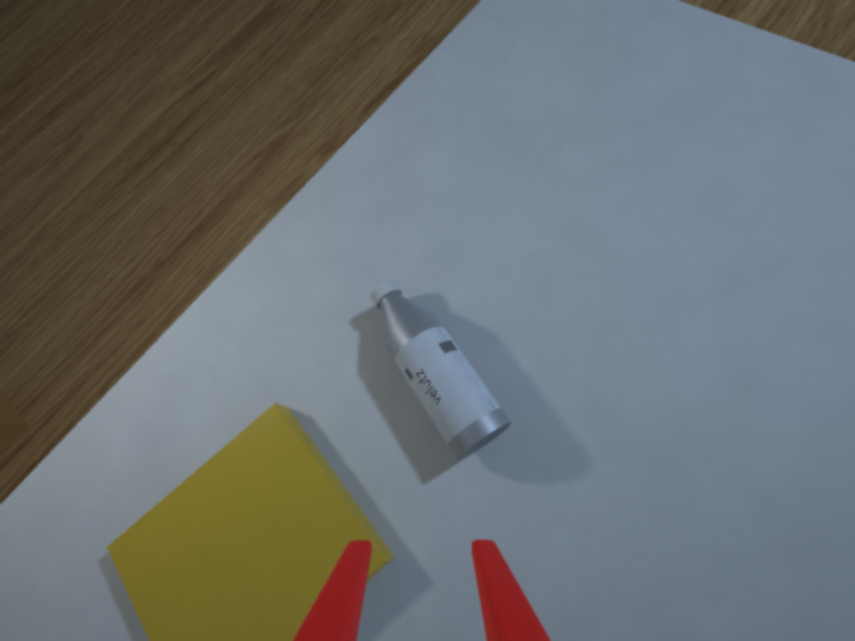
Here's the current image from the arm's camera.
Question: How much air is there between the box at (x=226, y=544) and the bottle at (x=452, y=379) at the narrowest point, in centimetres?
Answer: ~10.0 cm

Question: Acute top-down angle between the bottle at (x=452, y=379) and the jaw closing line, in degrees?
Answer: ~58 deg

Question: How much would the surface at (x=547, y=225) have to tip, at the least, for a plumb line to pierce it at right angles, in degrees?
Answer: ~0 deg

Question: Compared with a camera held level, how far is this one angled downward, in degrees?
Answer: ~68 deg

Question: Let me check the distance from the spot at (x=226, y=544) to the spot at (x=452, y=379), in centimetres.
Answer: ~25.2 cm

